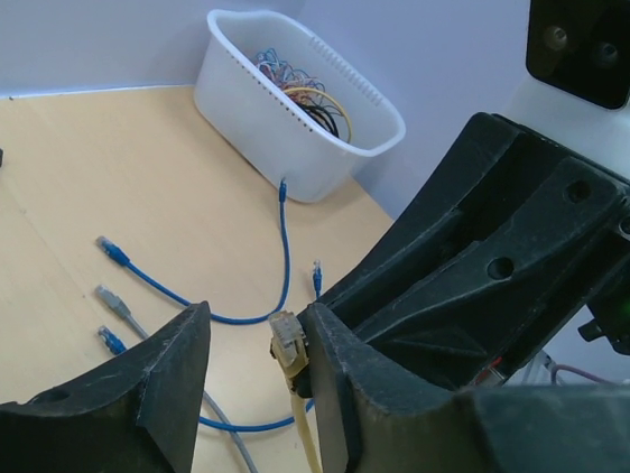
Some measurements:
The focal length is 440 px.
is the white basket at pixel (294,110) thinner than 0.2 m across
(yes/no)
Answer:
no
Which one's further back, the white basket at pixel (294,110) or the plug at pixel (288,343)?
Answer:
the white basket
